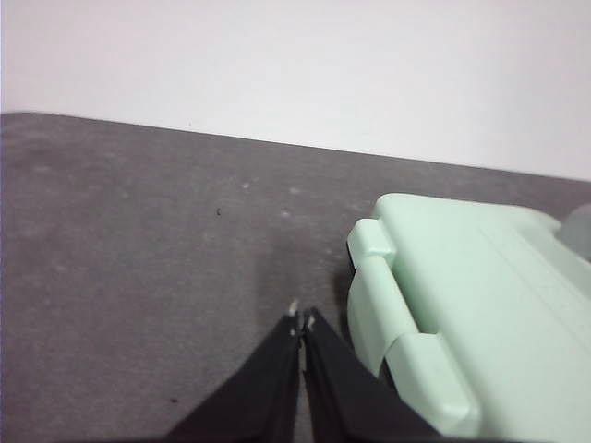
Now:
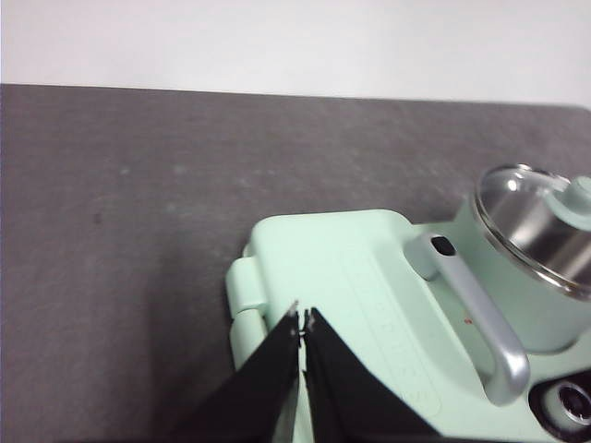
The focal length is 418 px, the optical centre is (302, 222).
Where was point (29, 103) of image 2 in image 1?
[172, 138]
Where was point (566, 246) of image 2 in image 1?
out of view
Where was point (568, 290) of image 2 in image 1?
out of view
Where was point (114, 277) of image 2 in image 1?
[229, 252]
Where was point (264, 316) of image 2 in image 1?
[393, 267]
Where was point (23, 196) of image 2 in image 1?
[157, 189]
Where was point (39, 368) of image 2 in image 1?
[147, 305]
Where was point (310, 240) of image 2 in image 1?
[442, 211]
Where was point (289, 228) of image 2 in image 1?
[417, 201]
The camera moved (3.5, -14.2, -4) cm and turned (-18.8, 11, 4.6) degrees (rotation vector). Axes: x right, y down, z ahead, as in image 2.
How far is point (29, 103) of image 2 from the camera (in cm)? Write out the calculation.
Match in image 1: (172, 138)
Lens distortion: small
Corrected for the turn = (172, 138) rotated by (18.8, -11, -4.6) degrees = (36, -20)
Shift in y = -20 - 103 = -123 px
Pixels from centre = -20 - 222 = -242 px
Depth = (focal length * move down - pixels from centre * move ahead) / shift = (418 * (-14.2) - (-242) * (-4)) / (-123) = (-5935.6 - 968) / (-123) = -6903.6 / (-123) = 56.1 cm
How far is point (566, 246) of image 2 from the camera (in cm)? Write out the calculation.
Match in image 1: out of view, so can't triangulate
Estimated depth ~ 38.5 cm
